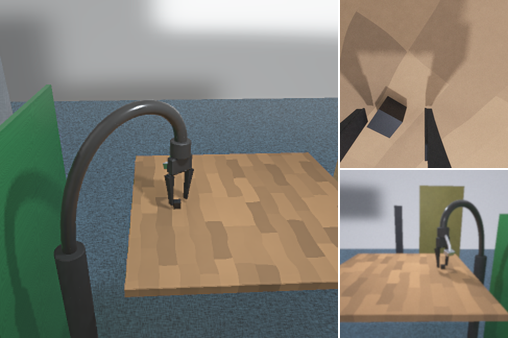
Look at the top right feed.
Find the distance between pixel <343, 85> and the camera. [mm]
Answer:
I'd estimate 126 millimeters.
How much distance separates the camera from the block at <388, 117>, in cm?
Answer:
Close to 10.9 centimeters.
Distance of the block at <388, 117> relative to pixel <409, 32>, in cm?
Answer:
My estimate is 8.5 centimeters.
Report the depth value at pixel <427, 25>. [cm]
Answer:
That's 10.1 centimeters.
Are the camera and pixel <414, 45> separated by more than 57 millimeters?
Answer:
Yes.
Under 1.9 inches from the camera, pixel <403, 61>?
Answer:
No.
